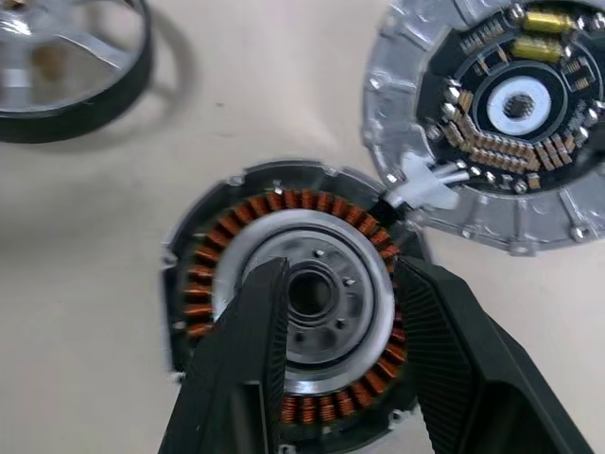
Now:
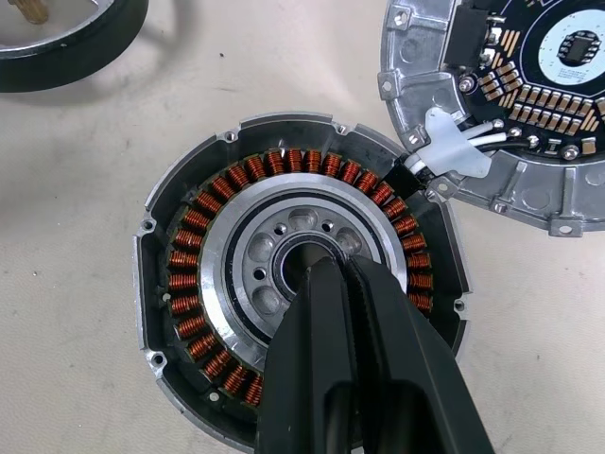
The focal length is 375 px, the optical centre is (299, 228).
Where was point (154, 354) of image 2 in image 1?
[178, 375]
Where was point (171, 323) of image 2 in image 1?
[187, 347]
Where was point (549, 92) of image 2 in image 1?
[500, 140]
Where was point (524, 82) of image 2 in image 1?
[479, 132]
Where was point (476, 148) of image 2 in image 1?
[445, 184]
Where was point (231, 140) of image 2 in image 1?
[238, 184]
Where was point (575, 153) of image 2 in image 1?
[524, 188]
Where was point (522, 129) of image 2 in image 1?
[482, 169]
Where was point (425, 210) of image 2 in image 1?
[406, 238]
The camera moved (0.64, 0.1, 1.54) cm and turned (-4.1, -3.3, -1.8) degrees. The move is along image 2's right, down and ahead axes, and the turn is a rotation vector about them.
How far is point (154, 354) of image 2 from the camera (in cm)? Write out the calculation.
Match in image 1: (178, 375)
Lens distortion: small
Corrected for the turn = (178, 375) rotated by (4.1, 3.3, 1.8) degrees = (200, 339)
Shift in x = 200 - 154 = 46 px
Pixels from centre = 200 - 299 = -99 px
Depth = (focal length * move right - pixels from centre * move ahead) / shift = (375 * 0.64 - (-99) * 1.54) / 46 = (240 - (-152.46)) / 46 = 392.46 / 46 = 8.5 cm
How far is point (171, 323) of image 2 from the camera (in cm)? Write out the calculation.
Match in image 1: (187, 347)
Lens distortion: small
Corrected for the turn = (187, 347) rotated by (4.1, 3.3, 1.8) degrees = (209, 313)
Shift in x = 209 - 171 = 38 px
Pixels from centre = 209 - 299 = -90 px
Depth = (focal length * move right - pixels from centre * move ahead) / shift = (375 * 0.64 - (-90) * 1.54) / 38 = (240 - (-138.6)) / 38 = 378.6 / 38 = 10.0 cm
